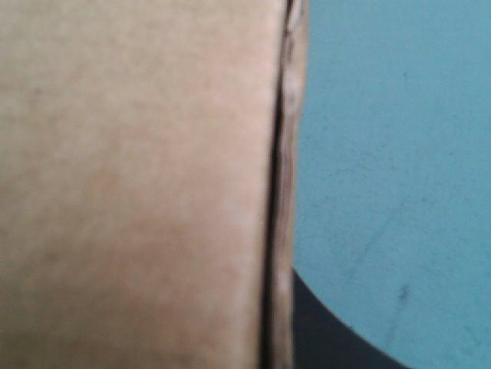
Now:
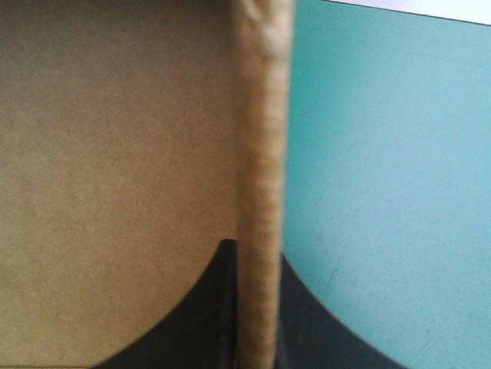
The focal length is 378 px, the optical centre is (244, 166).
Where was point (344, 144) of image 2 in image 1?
out of view
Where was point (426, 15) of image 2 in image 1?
out of view
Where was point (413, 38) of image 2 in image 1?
out of view
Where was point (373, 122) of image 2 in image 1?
out of view
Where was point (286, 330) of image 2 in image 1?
on the gripper
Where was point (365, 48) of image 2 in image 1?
out of view
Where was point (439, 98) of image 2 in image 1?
out of view
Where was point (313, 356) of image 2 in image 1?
on the gripper
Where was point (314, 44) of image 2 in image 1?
out of view
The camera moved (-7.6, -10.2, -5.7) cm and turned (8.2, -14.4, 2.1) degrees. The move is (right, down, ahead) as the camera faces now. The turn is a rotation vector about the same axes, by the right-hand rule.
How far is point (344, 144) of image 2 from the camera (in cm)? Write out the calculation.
Same point in image 1: out of view, so can't triangulate
Estimated depth ≈ 37.7 cm
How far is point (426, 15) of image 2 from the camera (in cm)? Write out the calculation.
Same point in image 1: out of view, so can't triangulate
Estimated depth ≈ 43.1 cm
